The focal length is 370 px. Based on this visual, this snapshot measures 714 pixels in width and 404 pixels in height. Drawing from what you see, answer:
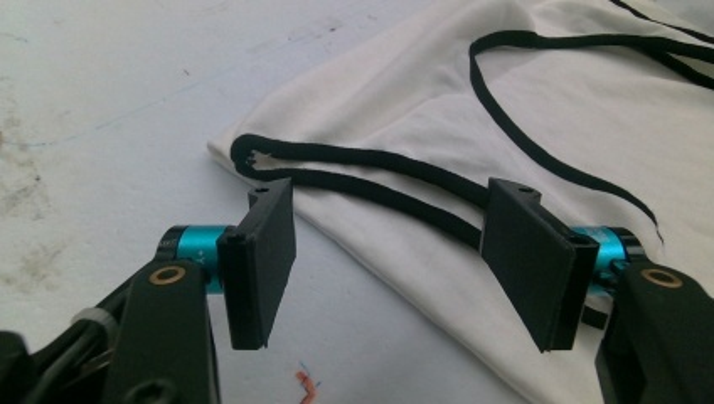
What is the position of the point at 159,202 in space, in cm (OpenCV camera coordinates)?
(-8.3, 0.0, 15.2)

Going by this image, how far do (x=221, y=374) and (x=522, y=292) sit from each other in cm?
9.6

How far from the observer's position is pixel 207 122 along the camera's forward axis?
0.593ft

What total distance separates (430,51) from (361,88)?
0.044 m

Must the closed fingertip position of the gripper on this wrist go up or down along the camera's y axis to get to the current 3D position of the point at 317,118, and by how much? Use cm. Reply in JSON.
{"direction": "up", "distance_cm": 4.5}

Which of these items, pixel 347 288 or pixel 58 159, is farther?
pixel 58 159

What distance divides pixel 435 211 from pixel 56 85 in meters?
0.201

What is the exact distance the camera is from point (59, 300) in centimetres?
12.6

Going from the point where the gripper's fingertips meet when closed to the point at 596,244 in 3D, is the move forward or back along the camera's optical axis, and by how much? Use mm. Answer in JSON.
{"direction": "back", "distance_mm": 40}

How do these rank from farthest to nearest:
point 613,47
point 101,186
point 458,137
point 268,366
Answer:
point 613,47, point 458,137, point 101,186, point 268,366

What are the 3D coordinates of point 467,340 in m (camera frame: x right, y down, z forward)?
(0.039, 0.050, 0.130)

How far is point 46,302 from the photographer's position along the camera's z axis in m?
0.126

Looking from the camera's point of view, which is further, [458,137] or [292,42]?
[292,42]

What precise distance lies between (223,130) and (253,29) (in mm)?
91

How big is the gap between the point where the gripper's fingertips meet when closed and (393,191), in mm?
51

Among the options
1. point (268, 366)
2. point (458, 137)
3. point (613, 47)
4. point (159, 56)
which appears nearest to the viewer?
point (268, 366)

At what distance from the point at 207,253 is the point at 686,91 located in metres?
0.292

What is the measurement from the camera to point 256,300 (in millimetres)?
74

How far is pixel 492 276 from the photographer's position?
14.6cm

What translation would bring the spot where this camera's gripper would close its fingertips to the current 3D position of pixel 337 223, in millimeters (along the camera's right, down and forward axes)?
(-18, 7, 43)

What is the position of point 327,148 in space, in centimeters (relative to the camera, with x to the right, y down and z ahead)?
(-1.4, -2.4, 16.7)

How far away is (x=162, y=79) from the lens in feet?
0.642

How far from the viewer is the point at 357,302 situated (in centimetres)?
13.6

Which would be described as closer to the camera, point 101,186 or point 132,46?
point 101,186

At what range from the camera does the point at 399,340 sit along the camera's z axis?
0.129m

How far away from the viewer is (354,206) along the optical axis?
0.160m

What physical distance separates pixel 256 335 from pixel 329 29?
0.703 feet
